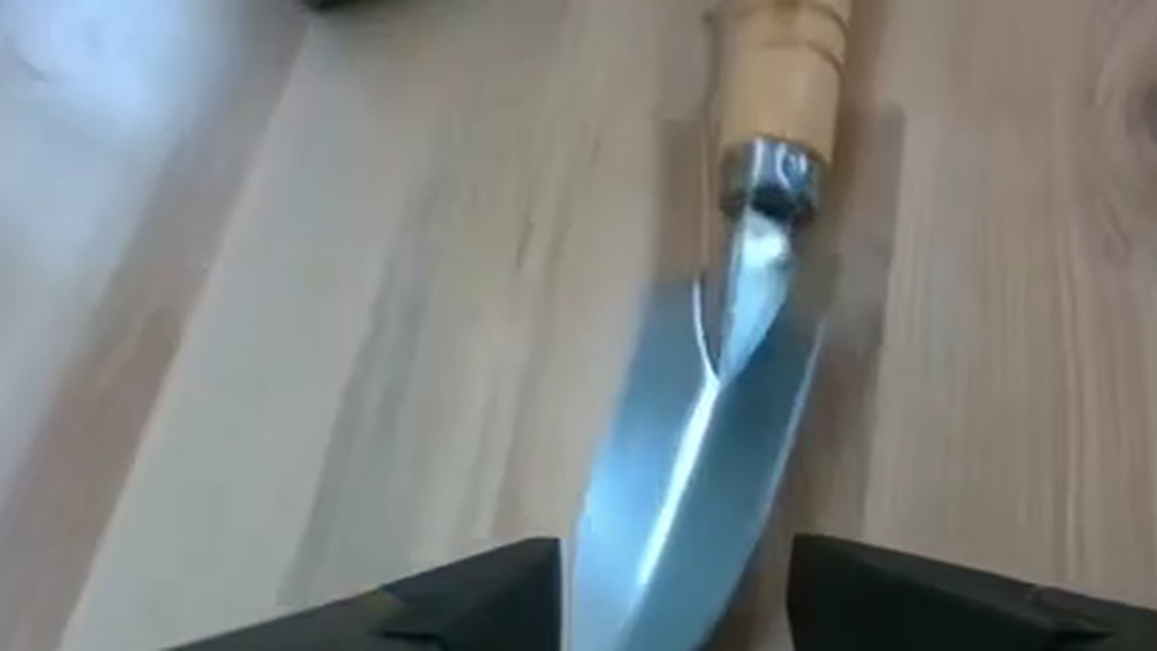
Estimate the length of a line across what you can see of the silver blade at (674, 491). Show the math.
Physical size ≈ 2.5 cm
Endpoints: (597, 465), (765, 522)
Size in pixels = √((765 - 597)² + (522 - 465)²) = 177 px
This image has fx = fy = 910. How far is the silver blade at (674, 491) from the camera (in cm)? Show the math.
Distance = focal length · physical size / size in pixels = 910 · 2.5 / 177 = 12.9 cm
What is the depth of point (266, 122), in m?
0.201
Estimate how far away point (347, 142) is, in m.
0.189
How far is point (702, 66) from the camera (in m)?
0.164
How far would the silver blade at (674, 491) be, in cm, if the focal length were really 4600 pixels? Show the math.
Distance = focal length · physical size / size in pixels = 4600 · 2.5 / 177 = 65.0 cm
